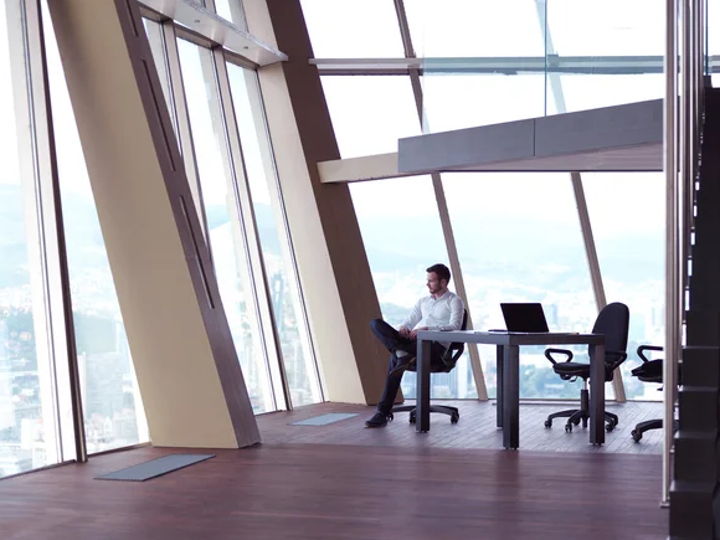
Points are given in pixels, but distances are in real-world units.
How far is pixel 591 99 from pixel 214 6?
152 inches

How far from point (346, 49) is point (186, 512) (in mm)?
7169

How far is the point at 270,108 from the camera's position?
1005cm

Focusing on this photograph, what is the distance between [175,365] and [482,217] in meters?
4.73

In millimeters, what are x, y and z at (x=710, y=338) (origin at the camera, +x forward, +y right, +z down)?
(4015, 1491, 290)

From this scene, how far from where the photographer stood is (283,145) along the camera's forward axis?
10.0 m

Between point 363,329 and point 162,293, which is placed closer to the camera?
point 162,293

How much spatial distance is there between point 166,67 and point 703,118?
462 cm

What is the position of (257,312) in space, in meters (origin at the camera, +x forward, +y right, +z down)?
(9.19, -0.99, 0.41)

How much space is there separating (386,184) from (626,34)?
3.37 m

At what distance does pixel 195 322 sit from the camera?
6.41m

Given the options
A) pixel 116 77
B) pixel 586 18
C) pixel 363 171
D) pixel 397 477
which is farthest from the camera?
pixel 363 171

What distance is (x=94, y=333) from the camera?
6.65 metres

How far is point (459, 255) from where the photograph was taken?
10.4 meters

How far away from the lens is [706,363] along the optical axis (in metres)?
3.83

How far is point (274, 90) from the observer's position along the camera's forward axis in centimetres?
999

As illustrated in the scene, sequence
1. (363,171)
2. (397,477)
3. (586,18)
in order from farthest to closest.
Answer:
(363,171)
(586,18)
(397,477)

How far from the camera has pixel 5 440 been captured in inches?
222

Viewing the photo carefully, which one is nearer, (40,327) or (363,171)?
(40,327)

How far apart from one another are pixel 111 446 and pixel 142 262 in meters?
1.29

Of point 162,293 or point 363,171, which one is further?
point 363,171

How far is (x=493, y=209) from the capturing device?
10.3m

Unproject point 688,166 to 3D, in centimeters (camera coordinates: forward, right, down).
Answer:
(439, 153, -48)
